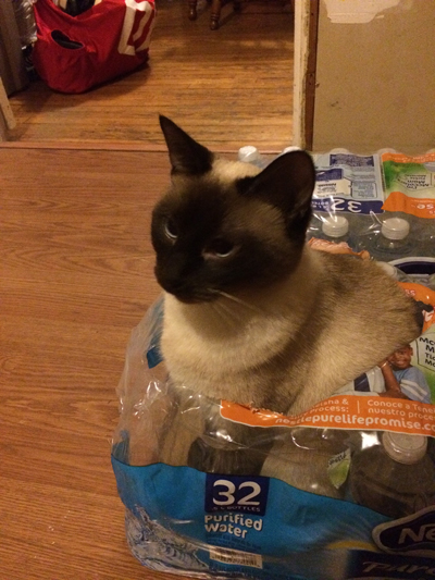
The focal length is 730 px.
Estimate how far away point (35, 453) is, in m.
0.693
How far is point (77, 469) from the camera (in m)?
0.675
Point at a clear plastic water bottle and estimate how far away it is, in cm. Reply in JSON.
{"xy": [389, 241], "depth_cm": 73.4}
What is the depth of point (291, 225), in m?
0.482
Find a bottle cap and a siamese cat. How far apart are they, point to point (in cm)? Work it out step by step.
Bottle cap: pixel (405, 446), depth ≈ 51.2 cm
Siamese cat: pixel (259, 309), depth ≈ 50.9 cm
Difference across the image ≈ 14.0 cm
Depth difference = 51.2 − 50.9 = 0.3 cm
Distance = √(difference across the image² + depth difference²) = √(14.0² + 0.3²) = 14.0 cm
